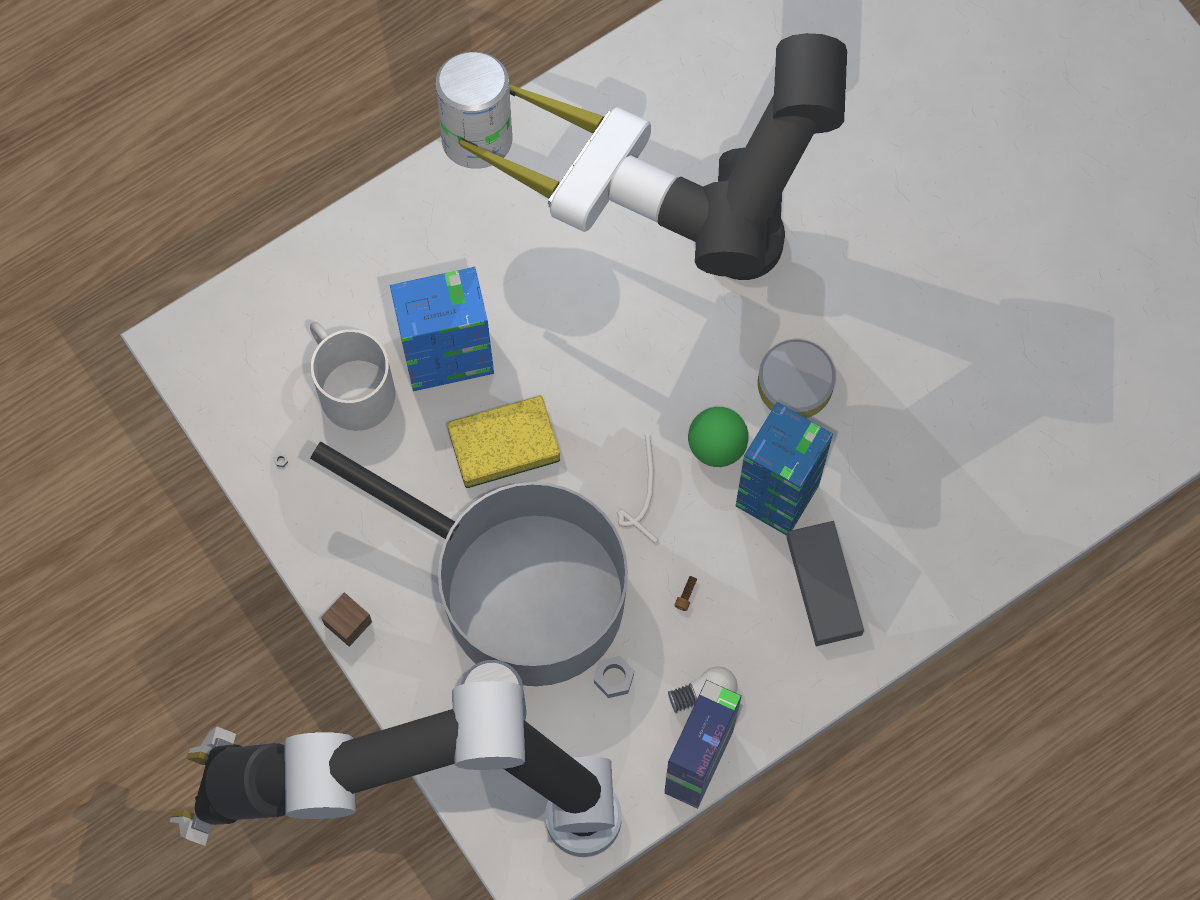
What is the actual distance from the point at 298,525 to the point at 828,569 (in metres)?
0.584

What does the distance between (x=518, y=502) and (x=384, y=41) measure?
1.238 metres

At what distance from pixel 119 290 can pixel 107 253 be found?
0.060m

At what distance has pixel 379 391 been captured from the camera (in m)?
2.917

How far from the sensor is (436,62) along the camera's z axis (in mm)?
3932

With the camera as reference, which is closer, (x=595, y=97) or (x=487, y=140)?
(x=487, y=140)

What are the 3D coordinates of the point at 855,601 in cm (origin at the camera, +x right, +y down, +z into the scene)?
(27.7, 16.4, 291.5)

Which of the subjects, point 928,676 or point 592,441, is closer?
point 592,441

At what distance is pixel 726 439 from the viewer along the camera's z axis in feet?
9.617

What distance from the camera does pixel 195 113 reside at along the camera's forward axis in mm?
3909

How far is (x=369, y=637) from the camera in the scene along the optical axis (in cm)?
293.2

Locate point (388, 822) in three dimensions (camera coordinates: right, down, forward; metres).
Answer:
(-0.283, 0.499, 3.605)

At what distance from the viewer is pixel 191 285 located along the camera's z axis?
3.831 m

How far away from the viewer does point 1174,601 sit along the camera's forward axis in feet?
12.115

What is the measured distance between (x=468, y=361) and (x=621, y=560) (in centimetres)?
28.8

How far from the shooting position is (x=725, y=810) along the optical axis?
3.609 metres

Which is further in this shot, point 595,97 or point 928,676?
point 928,676
